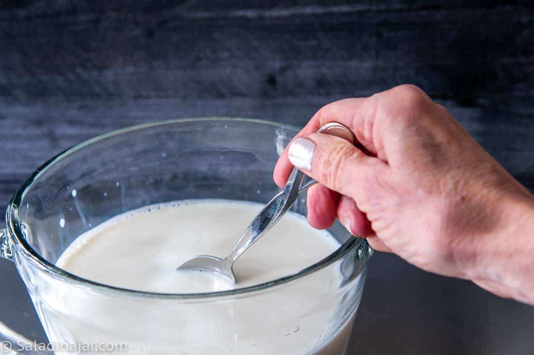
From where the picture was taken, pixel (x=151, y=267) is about 52.1 cm away.
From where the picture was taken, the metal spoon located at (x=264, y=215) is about 50.6 cm away.
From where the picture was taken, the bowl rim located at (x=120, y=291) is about 42.0 cm away.
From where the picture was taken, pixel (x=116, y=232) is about 57.8 cm away.
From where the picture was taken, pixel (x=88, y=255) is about 55.2 cm away.
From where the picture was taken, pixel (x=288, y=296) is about 43.5 cm away.
